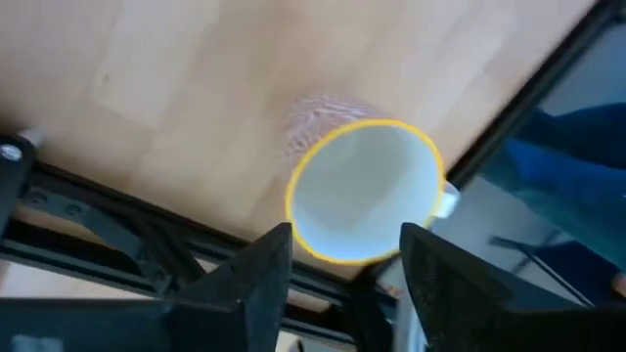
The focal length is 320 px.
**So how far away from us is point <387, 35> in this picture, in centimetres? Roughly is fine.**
23 centimetres

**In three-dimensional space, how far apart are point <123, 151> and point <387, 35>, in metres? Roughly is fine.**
0.21 metres

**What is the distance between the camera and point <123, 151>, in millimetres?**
223 millimetres

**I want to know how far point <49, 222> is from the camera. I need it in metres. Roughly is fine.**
0.23 metres

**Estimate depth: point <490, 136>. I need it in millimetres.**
292 millimetres

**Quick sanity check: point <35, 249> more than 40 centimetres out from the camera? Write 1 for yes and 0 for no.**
0

